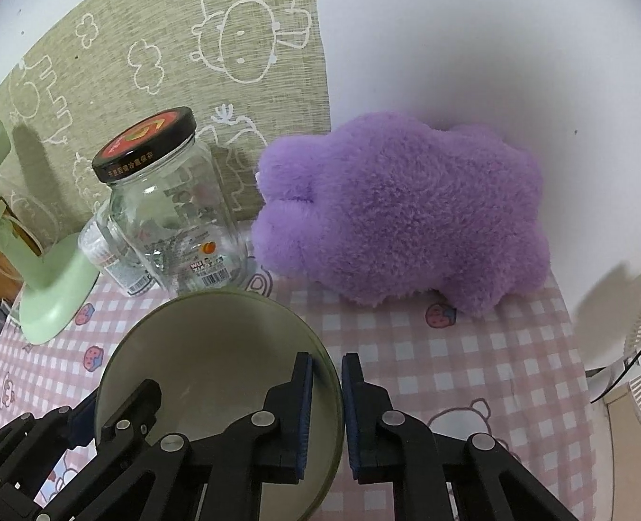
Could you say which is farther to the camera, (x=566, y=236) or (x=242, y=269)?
(x=566, y=236)

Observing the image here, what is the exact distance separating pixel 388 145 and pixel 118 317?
0.888 feet

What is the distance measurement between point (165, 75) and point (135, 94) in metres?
0.037

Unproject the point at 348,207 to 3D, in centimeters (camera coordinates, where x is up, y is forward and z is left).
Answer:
(3.3, 17.7, -1.7)

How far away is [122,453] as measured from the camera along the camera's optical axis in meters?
0.068

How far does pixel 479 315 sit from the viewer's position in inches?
7.37

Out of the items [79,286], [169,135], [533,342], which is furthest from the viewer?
[79,286]

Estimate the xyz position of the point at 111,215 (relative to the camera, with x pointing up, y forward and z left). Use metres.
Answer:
(0.035, 0.163, 0.144)

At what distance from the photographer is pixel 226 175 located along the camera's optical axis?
0.261 metres

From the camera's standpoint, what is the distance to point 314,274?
199mm

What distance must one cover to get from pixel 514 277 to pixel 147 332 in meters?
0.231

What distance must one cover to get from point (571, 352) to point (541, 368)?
0.038 meters

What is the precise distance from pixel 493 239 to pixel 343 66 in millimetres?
159

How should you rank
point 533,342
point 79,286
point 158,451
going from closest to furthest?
point 158,451
point 533,342
point 79,286

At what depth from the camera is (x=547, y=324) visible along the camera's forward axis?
177 mm

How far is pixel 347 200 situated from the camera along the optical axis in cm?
17.8

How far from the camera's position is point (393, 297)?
0.694ft

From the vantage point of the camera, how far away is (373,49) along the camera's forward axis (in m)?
0.167

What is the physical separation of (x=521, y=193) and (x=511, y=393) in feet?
0.440

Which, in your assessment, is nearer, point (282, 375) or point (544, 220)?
point (282, 375)

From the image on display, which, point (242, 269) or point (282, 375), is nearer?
point (282, 375)

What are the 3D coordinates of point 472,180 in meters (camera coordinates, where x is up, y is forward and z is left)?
(0.050, 0.153, -0.089)

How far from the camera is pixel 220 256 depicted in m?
0.196
